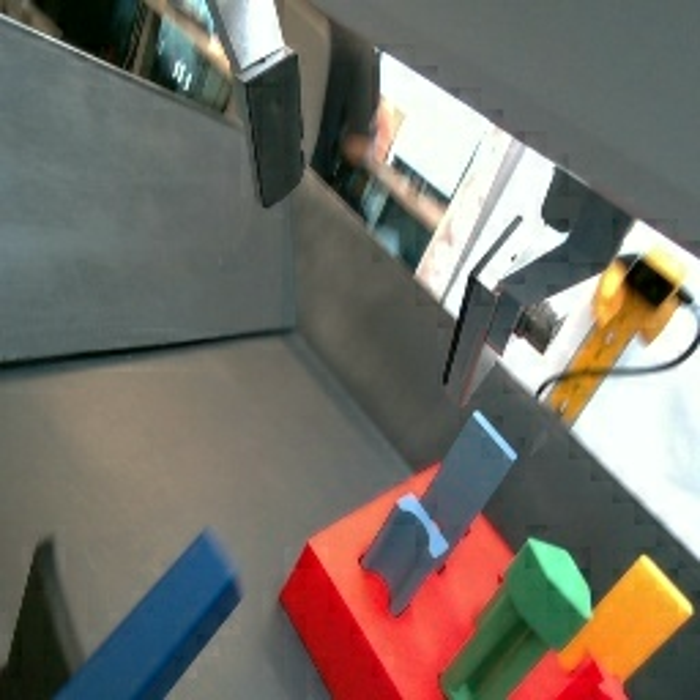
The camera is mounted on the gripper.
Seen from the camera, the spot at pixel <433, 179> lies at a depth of 2149 mm.
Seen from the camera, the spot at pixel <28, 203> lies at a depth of 337 mm.
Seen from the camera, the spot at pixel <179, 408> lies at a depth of 393 mm.
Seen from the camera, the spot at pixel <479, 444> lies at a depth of 333 mm.
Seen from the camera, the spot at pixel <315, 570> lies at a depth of 299 mm.
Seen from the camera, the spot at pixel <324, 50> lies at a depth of 1375 mm.
